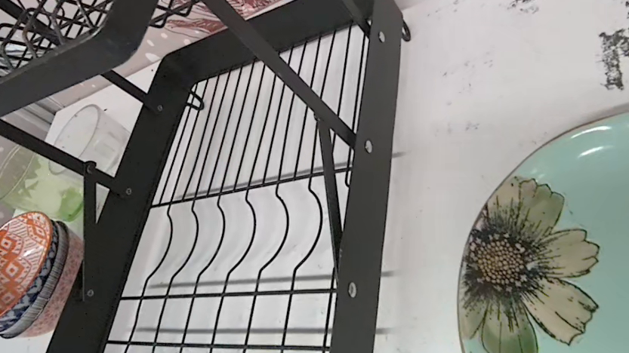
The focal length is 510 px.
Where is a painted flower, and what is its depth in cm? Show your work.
Location: (525, 259)
Opposite edges: (462, 268), (588, 272)
Apparent span = sqrt((588 - 462)^2 + (272 - 268)^2) = 126 px
True span: about 6.7 cm
Depth = focal length * true span / apparent span = 510 * 6.7 / 126 = 27.1 cm
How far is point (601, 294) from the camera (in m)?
0.27
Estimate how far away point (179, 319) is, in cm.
43.8
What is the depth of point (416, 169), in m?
0.39
